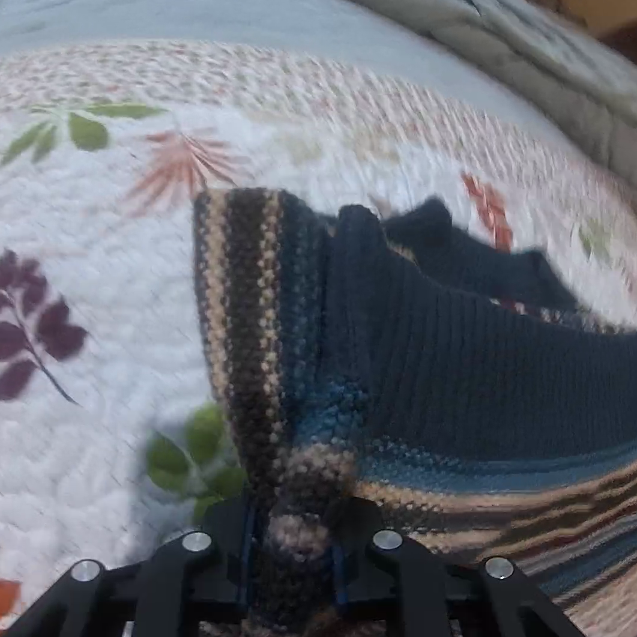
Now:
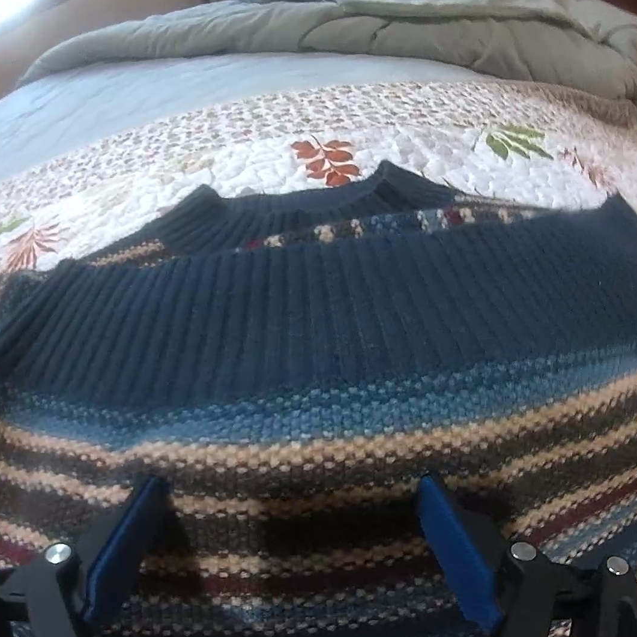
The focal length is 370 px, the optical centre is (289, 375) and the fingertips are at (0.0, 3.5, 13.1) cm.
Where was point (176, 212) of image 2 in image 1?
[416, 222]
